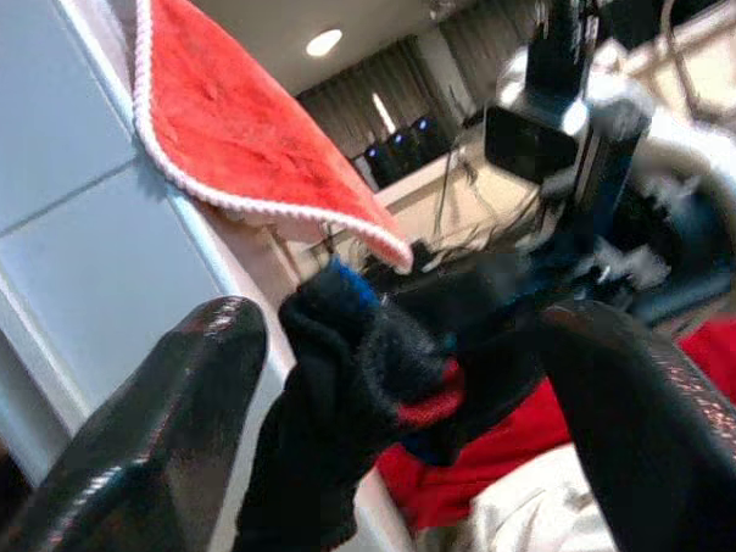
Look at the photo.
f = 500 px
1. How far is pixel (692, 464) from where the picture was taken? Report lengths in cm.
About 6.1cm
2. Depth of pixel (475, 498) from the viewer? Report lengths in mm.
About 365mm
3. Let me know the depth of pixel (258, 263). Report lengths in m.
About 0.440m
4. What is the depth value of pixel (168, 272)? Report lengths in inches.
About 13.3in
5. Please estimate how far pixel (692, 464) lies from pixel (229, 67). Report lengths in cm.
About 40.1cm
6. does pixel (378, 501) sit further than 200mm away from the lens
Yes
